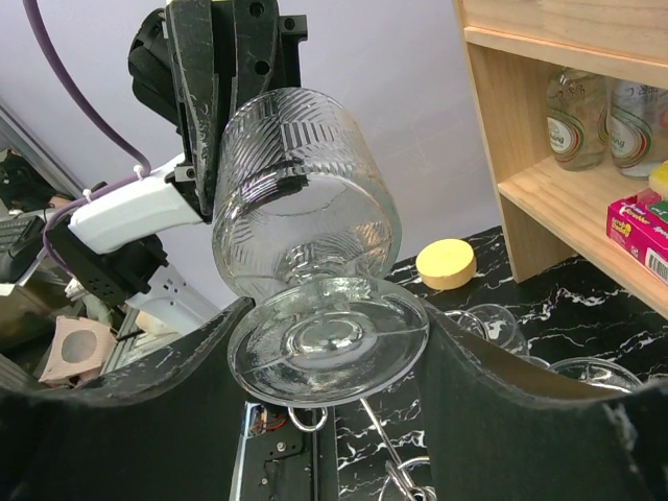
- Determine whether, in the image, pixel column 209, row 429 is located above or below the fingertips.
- In the image, pixel column 209, row 429 is below the fingertips.
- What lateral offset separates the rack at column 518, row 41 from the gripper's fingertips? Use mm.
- Best guess: 168 millimeters right.
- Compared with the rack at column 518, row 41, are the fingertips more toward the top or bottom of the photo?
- The fingertips are nearer the bottom of the photo than the rack at column 518, row 41.
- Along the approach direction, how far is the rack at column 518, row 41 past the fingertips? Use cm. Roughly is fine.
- I'd say 31 centimeters.
